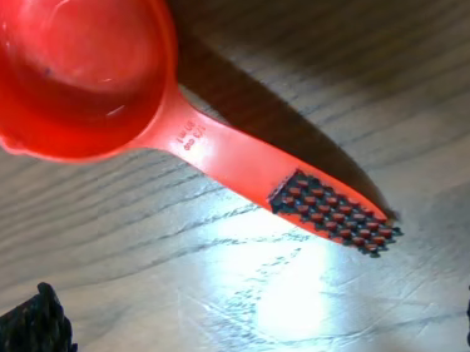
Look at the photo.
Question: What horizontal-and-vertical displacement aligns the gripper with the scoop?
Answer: Needs 67 mm left and 54 mm up to point at the scoop.

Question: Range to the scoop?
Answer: Estimated at 134 mm.

